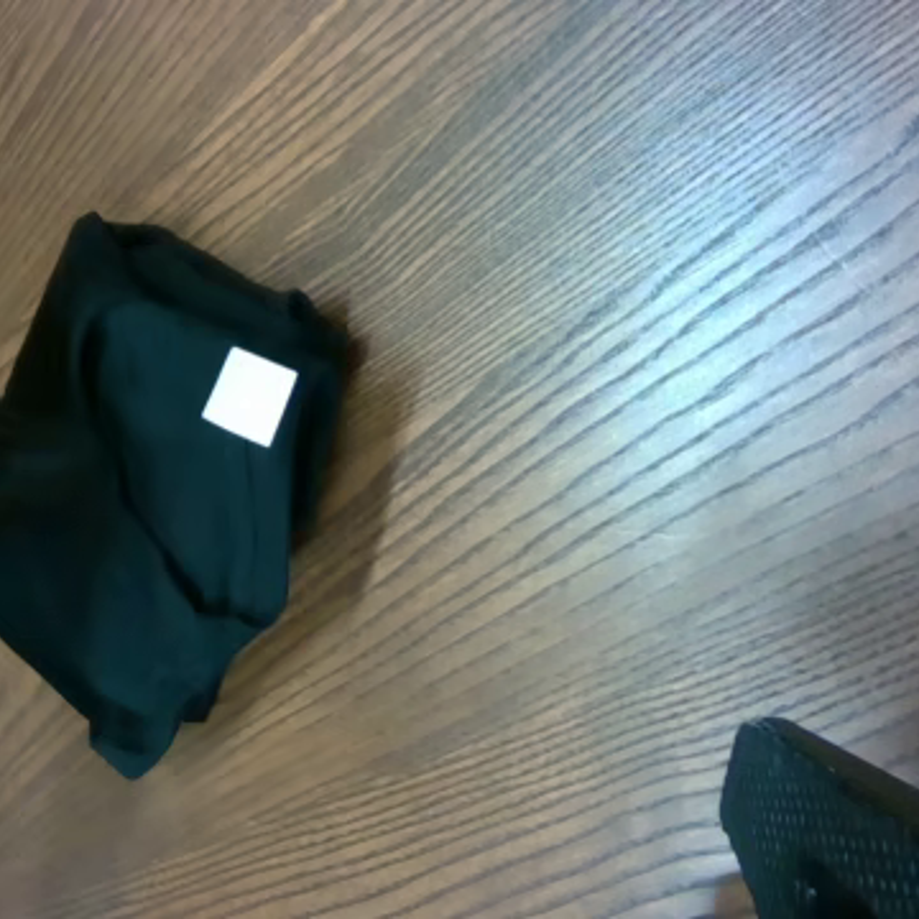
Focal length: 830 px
Report fingertip-to-black fabric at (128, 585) range. (in cm) Reply in plain English.
29.8 cm from the fingertips.

